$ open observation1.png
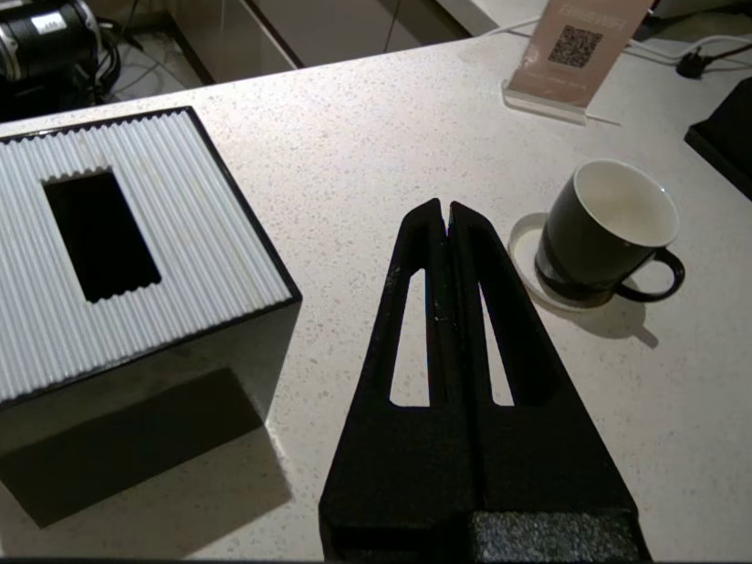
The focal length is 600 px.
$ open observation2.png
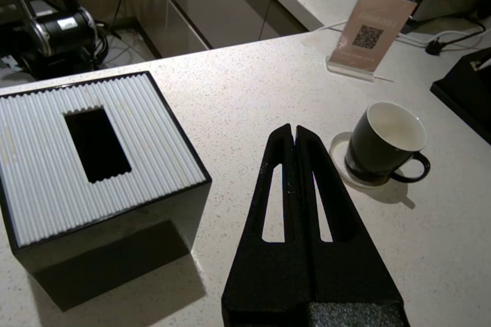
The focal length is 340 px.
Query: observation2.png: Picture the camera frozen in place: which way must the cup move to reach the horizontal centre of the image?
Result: Left
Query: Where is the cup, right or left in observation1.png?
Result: Right
